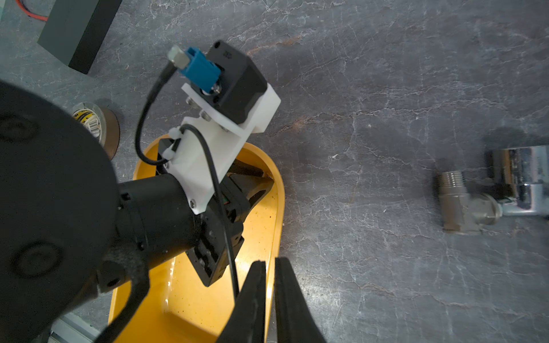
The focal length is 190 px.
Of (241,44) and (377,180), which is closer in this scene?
(377,180)

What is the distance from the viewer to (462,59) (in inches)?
7.71

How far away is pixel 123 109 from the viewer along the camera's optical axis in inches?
11.90

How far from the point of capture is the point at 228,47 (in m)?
0.106

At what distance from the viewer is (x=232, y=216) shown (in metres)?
0.132

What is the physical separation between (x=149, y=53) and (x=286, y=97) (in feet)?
0.760

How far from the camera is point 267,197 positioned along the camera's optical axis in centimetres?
23.1

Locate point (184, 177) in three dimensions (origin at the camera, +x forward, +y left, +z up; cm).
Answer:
(13.1, 5.9, -0.7)

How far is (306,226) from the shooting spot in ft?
0.725

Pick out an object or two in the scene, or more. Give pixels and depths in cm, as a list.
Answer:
- tiny pale fleck (334, 156): 22.0 cm
- counter (386, 89): 21.1 cm
- silver pipe fitting (475, 199): 16.7 cm

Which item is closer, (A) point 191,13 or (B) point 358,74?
(B) point 358,74

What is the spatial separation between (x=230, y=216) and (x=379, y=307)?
186 millimetres

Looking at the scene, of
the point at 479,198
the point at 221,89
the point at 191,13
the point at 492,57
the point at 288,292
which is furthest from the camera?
the point at 191,13

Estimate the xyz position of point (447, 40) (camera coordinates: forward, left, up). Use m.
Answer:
(0.200, -0.186, 0.123)

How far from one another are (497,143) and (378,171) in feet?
0.352

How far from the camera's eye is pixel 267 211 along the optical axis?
23.0cm

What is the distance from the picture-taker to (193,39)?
0.279 meters

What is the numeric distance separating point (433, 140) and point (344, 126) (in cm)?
8.8
